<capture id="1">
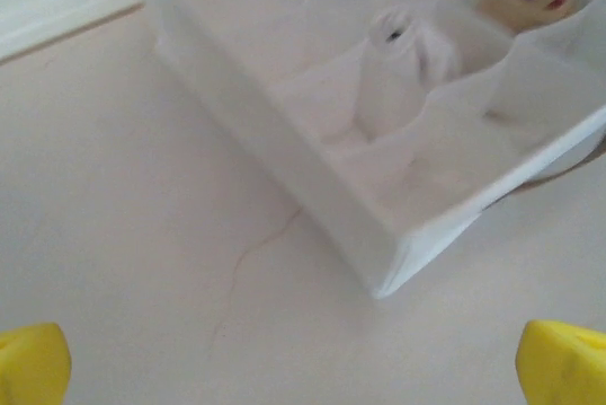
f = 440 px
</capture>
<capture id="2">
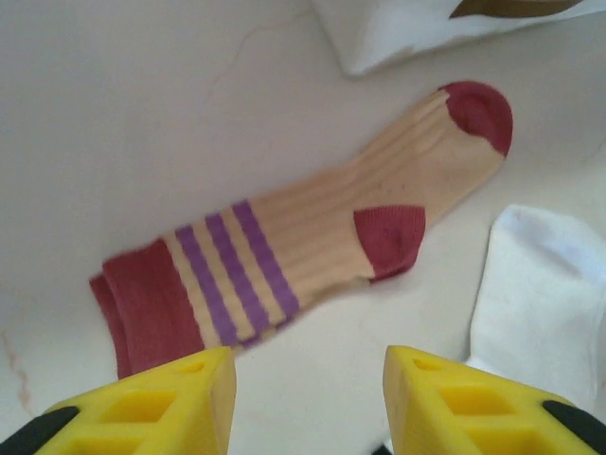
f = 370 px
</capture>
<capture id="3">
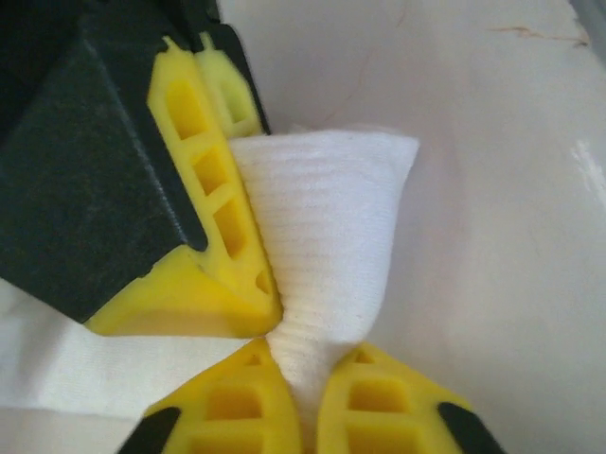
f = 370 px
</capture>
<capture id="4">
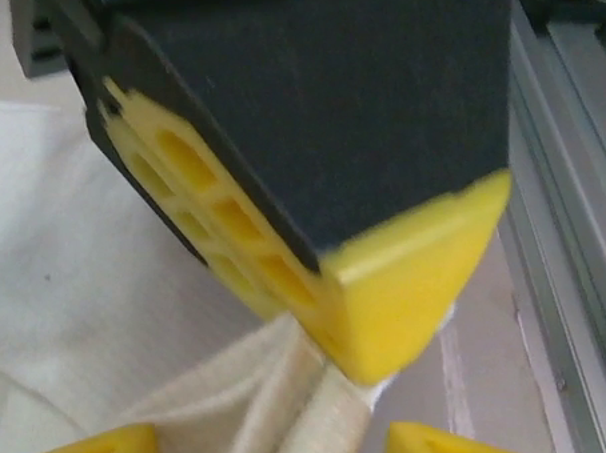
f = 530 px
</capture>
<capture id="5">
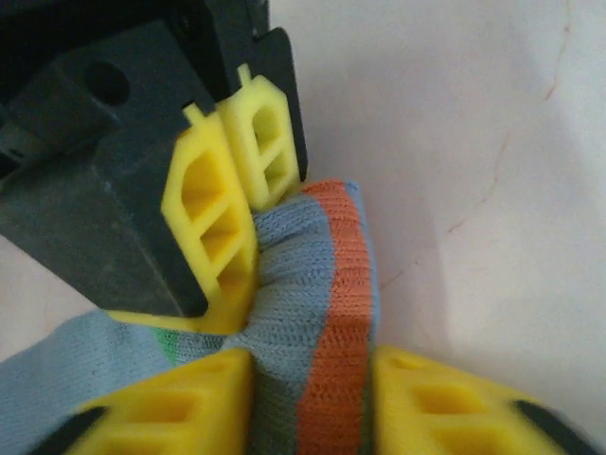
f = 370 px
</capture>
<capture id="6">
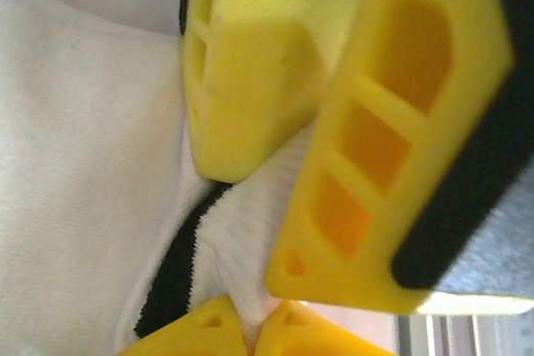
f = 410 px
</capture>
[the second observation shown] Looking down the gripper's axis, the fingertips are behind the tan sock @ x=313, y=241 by 14.7 cm.
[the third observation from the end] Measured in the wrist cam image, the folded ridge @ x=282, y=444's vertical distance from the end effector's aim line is 0.9 cm up.
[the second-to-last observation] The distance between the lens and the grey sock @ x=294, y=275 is 8.5 cm.
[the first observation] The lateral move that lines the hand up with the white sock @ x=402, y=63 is 7.5 cm right.
